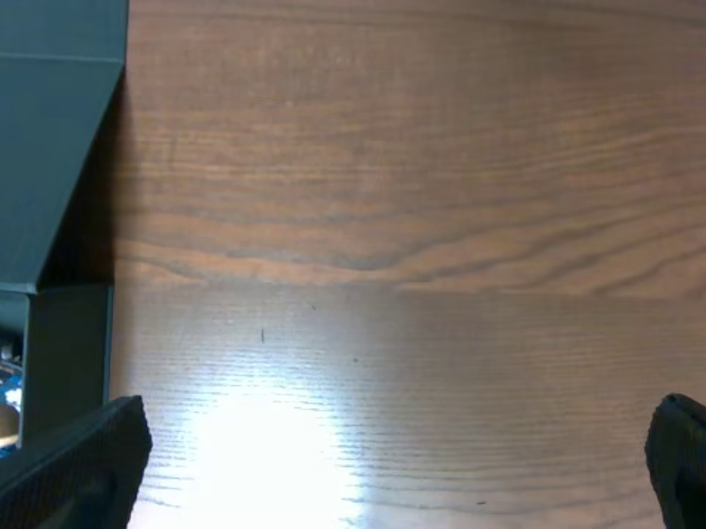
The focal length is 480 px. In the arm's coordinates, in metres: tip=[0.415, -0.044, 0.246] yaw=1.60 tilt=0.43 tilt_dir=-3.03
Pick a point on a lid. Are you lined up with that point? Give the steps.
Lid: at (15, 60)
Where the gripper would land: (386, 310)
Gap right in the picture ≈ -0.283 m
Gap up in the picture ≈ 0.186 m
Picture right, in the arm's axes = (cos(yaw), sin(yaw)) = (cos(1.60), sin(1.60)) = (-0.029, 1.000)
Picture up, in the arm's axes = (-sin(yaw), cos(yaw)) = (-1.000, -0.029)
Move = gap right × picture right + gap up × picture up = -0.283 × (-0.029, 1.000) + 0.186 × (-1.000, -0.029) = (-0.178, -0.288) m
Target = tip + move = (0.415, -0.044) + (-0.178, -0.288) = (0.237, -0.332) m
Distance to move = √((-0.178)² + (-0.288)²) = 0.339 m
Lined up (within 0.02 m)? 0.339 ≥ 0.02, so no
